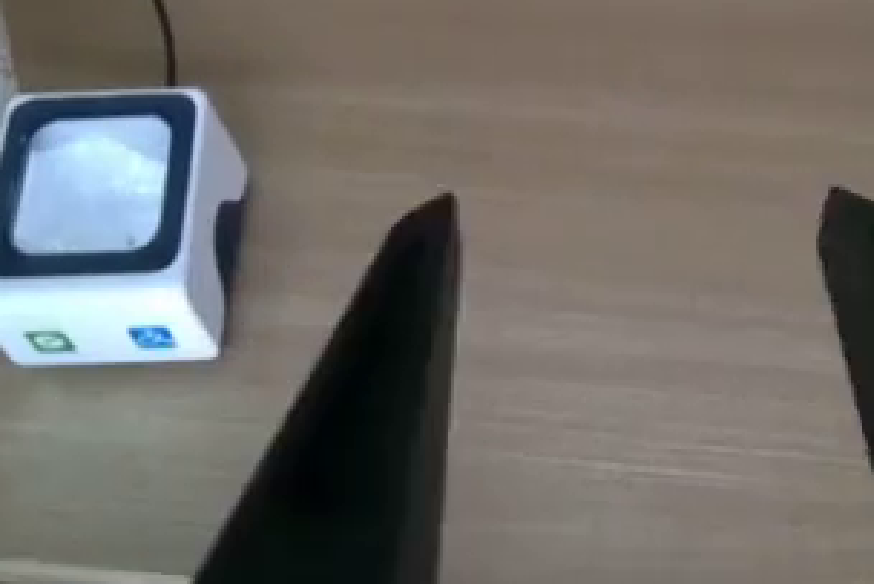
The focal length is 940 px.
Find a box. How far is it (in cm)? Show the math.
Pixel: (119, 188)
Edges: (109, 93), (109, 363)
Span in pixels = 363 − 93 = 270 px
True span ≈ 12.1 cm
Distance from the camera = focal length × true span / span in pixels = 940 × 12.1 / 270 = 42.1 cm
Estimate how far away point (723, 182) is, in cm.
47.9
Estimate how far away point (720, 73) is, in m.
0.517
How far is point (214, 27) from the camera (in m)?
0.537
